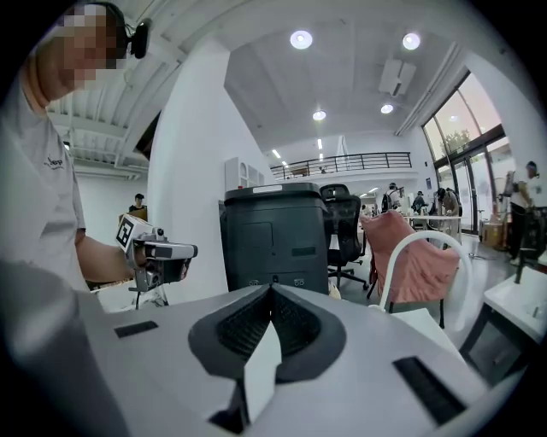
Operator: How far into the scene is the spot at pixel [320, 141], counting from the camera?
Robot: 5.54 m
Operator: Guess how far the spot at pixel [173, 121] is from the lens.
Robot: 1.06 m
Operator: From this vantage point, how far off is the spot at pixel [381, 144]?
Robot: 4.53 m
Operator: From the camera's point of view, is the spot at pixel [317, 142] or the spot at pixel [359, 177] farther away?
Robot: the spot at pixel [317, 142]
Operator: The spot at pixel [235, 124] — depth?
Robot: 2.22 m
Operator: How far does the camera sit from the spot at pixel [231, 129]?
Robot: 2.10 m
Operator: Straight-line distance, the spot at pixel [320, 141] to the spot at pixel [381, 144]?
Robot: 3.02 m
